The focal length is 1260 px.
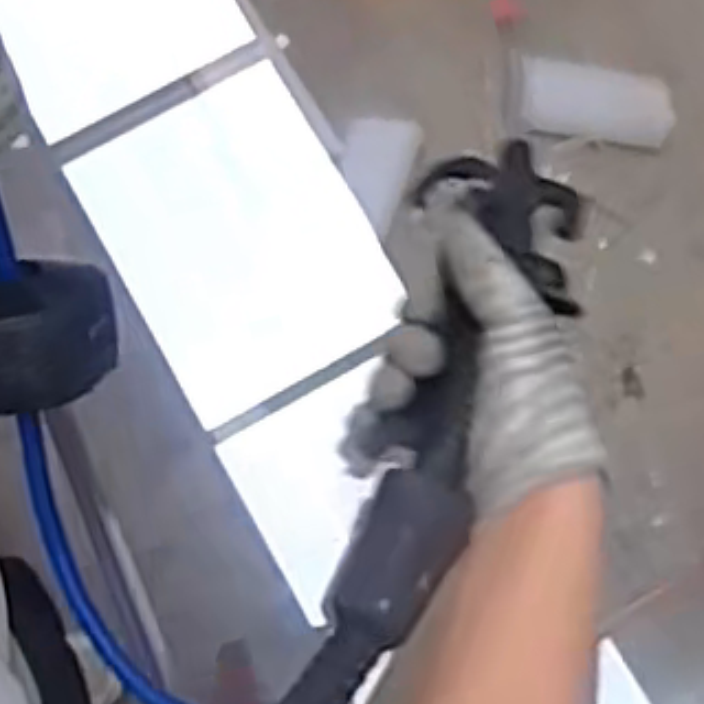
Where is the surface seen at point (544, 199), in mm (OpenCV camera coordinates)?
(85, -68, 561)

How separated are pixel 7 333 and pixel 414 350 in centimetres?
18.4

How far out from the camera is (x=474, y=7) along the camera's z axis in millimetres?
1639

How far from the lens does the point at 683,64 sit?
1608 mm

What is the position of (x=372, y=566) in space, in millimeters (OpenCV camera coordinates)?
(7, 82, 495)

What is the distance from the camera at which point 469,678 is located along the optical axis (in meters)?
0.463

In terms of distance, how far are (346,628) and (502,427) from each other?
98mm

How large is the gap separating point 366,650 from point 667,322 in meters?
1.124

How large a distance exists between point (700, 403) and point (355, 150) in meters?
0.503

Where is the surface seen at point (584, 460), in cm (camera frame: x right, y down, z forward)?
(8.7, 4.1, 49.0)

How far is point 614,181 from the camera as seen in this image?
1580 mm

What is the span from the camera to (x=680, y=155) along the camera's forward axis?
1.595 metres

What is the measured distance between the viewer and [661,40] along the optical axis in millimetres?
1620

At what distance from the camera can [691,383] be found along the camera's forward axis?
151.4cm

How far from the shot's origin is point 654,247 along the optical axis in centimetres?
157.0

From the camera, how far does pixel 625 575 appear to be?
1408 millimetres
